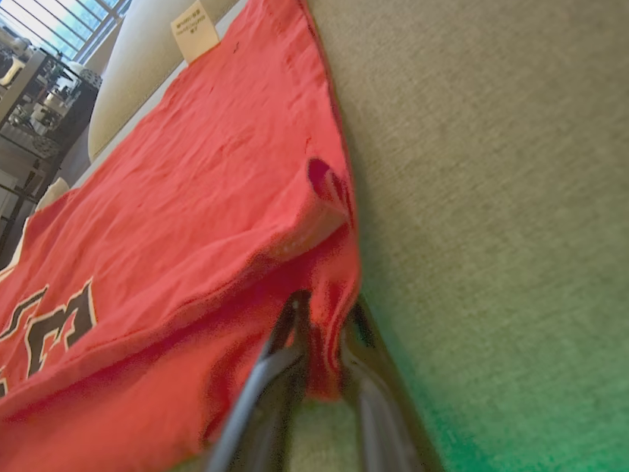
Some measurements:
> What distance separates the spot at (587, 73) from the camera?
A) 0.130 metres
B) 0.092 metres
B
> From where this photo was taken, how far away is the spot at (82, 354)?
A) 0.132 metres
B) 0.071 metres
A
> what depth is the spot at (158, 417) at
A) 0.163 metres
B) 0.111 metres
B
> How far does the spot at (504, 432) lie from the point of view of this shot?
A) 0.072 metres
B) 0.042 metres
A
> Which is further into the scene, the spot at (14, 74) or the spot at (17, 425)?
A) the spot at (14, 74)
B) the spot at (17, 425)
A
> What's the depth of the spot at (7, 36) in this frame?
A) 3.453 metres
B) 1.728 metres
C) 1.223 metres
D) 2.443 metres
D
